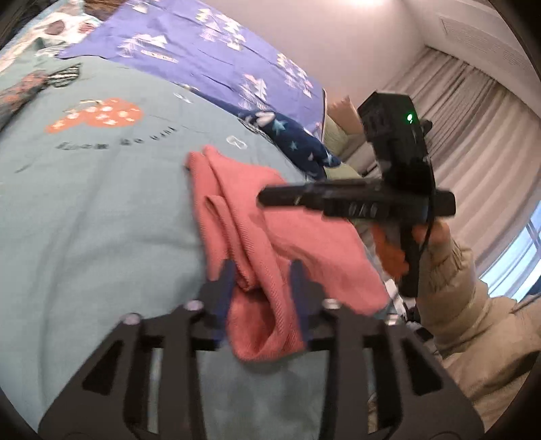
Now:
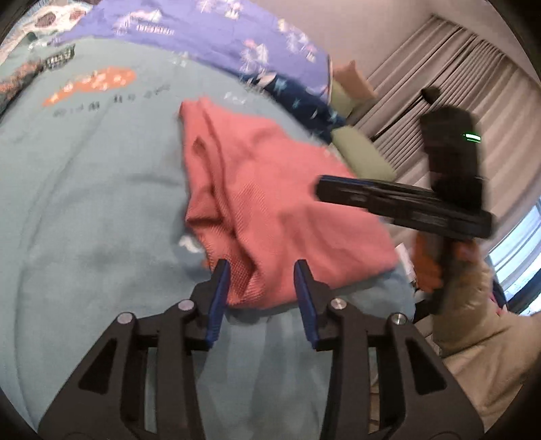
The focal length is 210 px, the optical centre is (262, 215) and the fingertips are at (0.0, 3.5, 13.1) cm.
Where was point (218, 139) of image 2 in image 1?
[226, 194]
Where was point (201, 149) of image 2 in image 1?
[211, 206]
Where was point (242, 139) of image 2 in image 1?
[248, 193]
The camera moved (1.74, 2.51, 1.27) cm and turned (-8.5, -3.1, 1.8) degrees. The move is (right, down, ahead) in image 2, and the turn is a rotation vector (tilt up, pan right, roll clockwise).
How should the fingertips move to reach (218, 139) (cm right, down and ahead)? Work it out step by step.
Match in image 1: (226, 194)
Lens distortion: too large to triangulate
Estimated depth ≈ 17.7 cm
Right of the camera ≈ -3.9 cm
Down from the camera ≈ -6.8 cm
Offset = (right, down, depth) − fingertips = (-3.9, -6.8, 17.7) − (0.0, 3.5, 13.1) = (-3.9, -10.3, 4.6) cm
Between the fingers? no
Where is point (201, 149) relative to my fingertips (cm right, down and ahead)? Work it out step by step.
Match in image 1: (211, 206)
Lens distortion: too large to triangulate
Estimated depth ≈ 16.8 cm
Right of the camera ≈ -5.2 cm
Down from the camera ≈ -5.7 cm
Offset = (right, down, depth) − fingertips = (-5.2, -5.7, 16.8) − (0.0, 3.5, 13.1) = (-5.2, -9.2, 3.7) cm
Between the fingers? no
